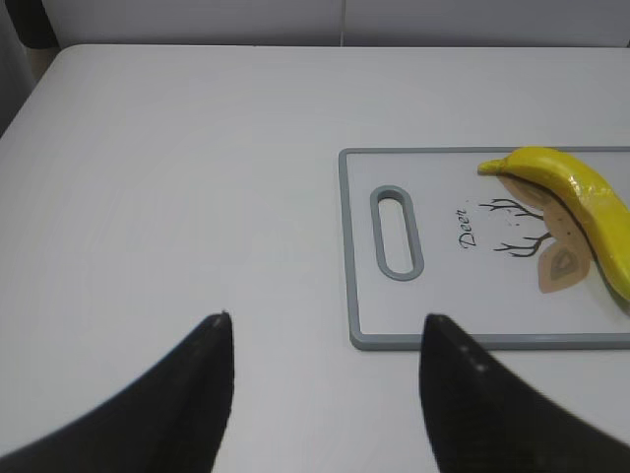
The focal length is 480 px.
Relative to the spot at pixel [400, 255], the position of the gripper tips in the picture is lower.
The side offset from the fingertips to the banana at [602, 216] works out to 24 centimetres right.
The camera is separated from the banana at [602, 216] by 42 centimetres.
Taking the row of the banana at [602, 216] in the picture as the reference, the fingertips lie below it.
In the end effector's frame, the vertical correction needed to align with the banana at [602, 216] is 7 centimetres down.
